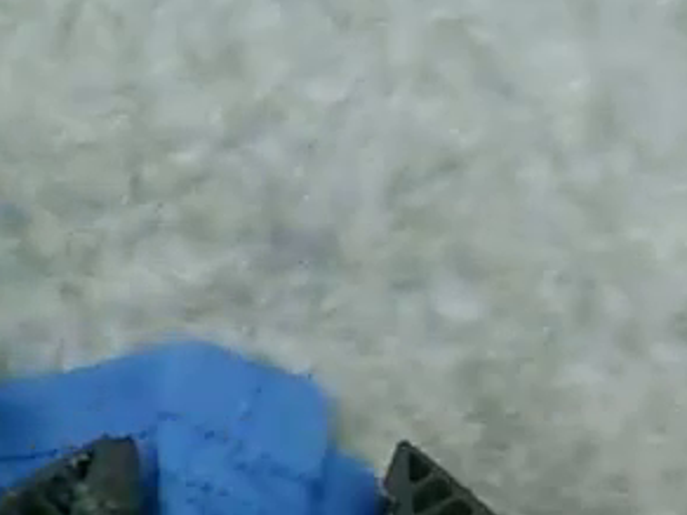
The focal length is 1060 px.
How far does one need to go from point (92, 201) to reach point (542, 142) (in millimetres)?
69

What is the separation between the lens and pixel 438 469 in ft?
0.409

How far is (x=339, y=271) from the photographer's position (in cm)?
15.4

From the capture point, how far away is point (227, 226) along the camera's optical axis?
15.0 cm

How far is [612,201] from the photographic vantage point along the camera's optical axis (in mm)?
170

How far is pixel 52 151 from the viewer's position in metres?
0.144

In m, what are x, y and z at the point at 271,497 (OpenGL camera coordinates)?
(-0.008, -0.028, -0.121)

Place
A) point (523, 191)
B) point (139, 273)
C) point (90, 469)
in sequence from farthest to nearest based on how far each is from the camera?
point (523, 191) → point (139, 273) → point (90, 469)

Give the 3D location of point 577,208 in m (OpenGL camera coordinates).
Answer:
(0.035, 0.007, -0.168)

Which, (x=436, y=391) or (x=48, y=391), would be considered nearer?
(x=48, y=391)

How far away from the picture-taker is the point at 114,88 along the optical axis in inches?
5.82

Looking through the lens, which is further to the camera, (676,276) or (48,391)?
(676,276)

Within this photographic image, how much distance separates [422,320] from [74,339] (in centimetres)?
5.1

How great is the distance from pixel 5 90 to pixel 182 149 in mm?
26

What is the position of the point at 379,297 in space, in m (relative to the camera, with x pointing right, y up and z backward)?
(0.005, -0.006, -0.156)

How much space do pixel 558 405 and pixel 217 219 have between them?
2.29 inches

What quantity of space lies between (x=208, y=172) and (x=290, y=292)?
0.021 meters

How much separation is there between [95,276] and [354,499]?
1.85 inches

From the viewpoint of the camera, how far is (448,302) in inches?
6.27

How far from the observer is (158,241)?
0.147 m

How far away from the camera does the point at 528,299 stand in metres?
0.163

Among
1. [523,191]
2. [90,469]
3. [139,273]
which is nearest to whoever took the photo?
[90,469]

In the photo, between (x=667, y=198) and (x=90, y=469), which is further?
(x=667, y=198)
